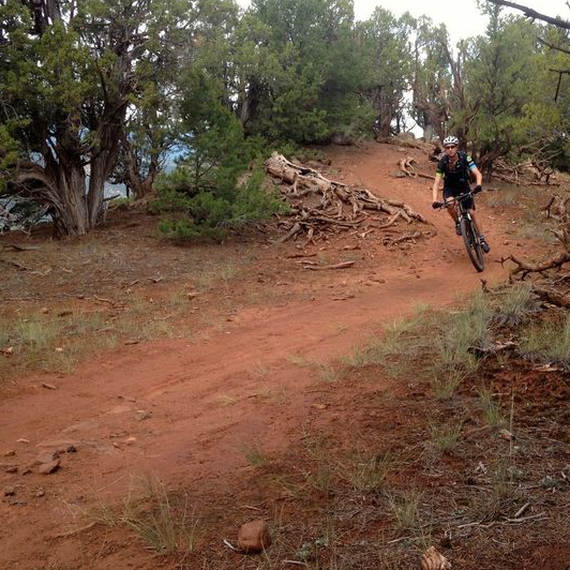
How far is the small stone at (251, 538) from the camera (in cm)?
275.0
